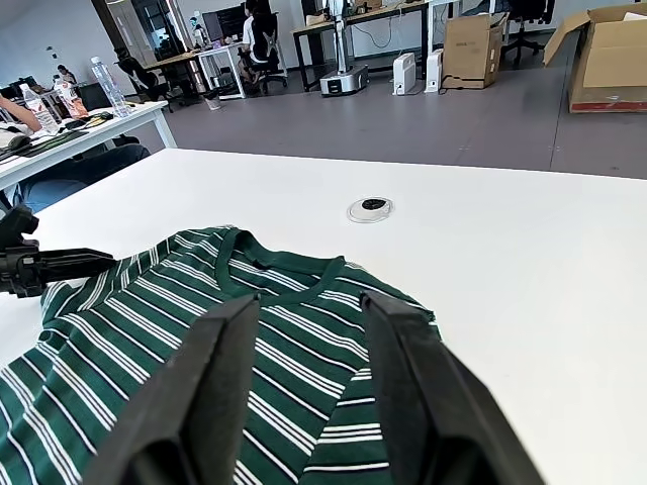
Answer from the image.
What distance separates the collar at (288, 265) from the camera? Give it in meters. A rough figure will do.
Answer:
Somewhere near 0.32 m.
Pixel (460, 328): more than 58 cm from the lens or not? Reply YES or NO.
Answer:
NO.
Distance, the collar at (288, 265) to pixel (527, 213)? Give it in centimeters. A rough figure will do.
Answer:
It's about 26 cm.
